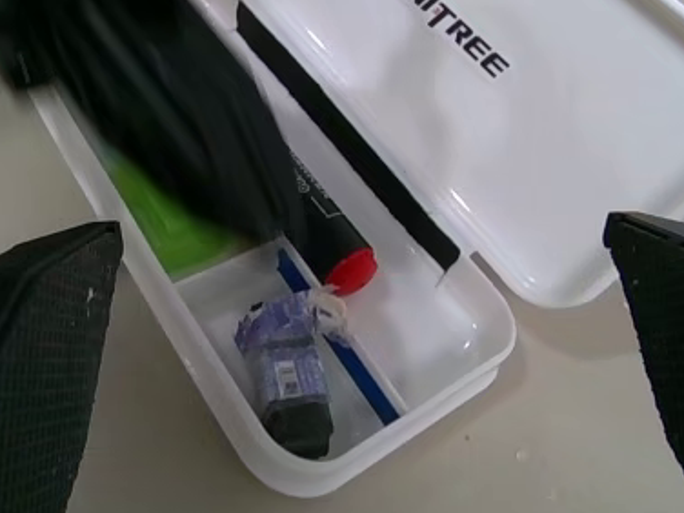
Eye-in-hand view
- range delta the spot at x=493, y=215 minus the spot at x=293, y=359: 5cm.
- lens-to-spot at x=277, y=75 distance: 27cm.
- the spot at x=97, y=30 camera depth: 14cm.
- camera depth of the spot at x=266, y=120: 14cm.
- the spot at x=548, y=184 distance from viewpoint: 24cm.
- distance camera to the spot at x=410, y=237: 25cm.
